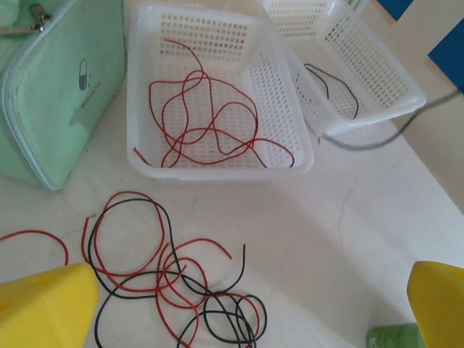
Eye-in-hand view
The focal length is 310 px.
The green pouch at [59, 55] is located 13 in from the end effector's fingertips.
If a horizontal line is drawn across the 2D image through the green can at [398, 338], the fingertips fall above it.
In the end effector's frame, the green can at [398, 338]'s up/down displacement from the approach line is 12 in down.
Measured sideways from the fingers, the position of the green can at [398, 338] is 8 in to the right.
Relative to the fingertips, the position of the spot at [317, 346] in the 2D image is lower.
